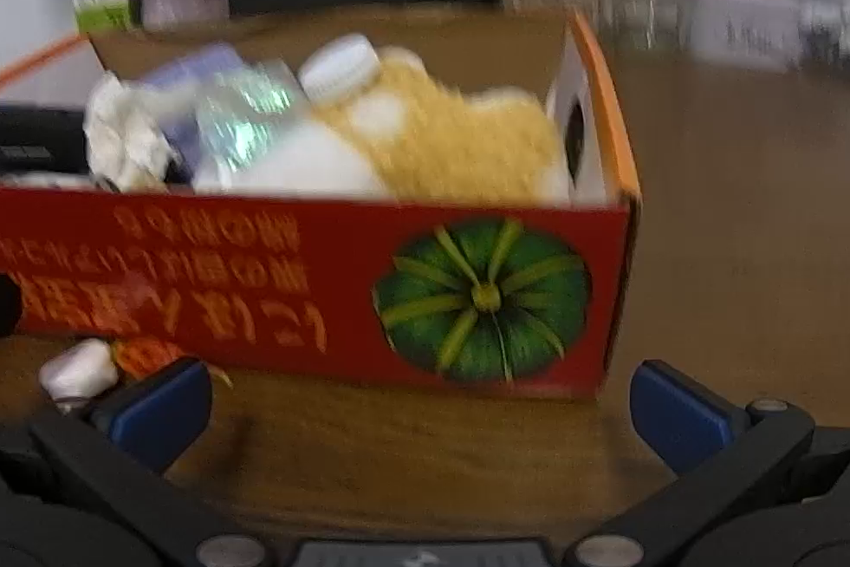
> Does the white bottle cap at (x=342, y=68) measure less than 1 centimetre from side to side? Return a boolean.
False
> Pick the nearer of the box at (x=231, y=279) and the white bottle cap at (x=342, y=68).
The box.
